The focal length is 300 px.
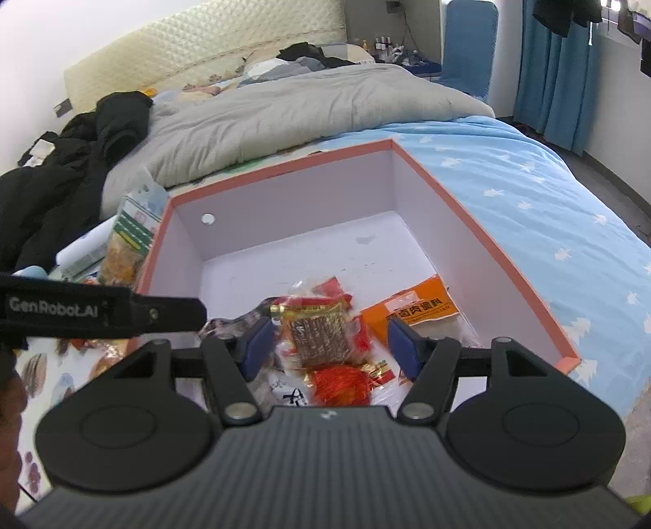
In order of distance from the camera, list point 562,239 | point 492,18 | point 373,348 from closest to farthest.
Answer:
point 373,348 → point 562,239 → point 492,18

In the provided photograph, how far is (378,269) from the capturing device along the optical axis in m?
0.37

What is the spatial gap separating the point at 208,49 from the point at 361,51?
882mm

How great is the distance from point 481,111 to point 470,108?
0.123 ft

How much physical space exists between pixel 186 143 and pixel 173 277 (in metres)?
0.42

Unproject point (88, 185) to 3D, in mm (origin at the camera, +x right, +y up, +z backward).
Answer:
(-578, 160, -539)

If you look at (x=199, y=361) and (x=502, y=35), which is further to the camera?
(x=502, y=35)

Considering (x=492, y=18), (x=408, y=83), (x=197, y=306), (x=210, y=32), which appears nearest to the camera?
(x=197, y=306)

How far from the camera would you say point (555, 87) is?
1.31 m

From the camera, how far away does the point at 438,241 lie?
0.32 m

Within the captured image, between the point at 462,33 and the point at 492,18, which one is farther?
the point at 462,33

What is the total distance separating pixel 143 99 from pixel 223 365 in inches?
34.55

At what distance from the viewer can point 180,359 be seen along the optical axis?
79 mm

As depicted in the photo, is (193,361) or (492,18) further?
(492,18)

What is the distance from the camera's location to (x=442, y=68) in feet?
4.70

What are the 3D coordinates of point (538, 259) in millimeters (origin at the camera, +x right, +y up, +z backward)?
(279, -9, -336)

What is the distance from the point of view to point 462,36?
1.16m

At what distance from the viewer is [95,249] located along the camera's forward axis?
44.5 cm

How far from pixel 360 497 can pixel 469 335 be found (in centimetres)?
27.0

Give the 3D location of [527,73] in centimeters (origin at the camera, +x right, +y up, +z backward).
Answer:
(137.0, 124.3, -148.4)

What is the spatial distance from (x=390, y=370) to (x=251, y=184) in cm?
27.3

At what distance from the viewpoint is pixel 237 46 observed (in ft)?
4.61

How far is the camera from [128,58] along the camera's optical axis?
1.21 meters
